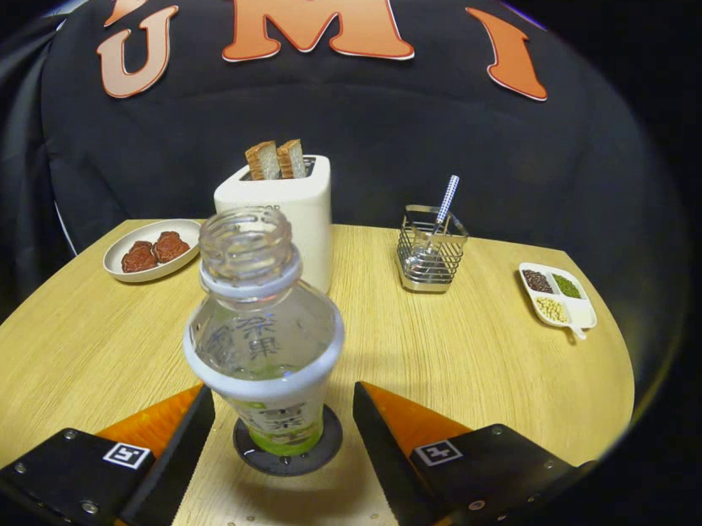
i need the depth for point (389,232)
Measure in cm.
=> Looks like 51.2 cm.
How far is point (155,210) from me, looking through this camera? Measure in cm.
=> 56.9 cm, roughly.
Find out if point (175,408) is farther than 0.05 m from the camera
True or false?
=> true
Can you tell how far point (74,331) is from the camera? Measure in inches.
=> 8.5 in.
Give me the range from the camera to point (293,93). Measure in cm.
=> It's roughly 39.1 cm from the lens.
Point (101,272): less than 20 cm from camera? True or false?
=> false
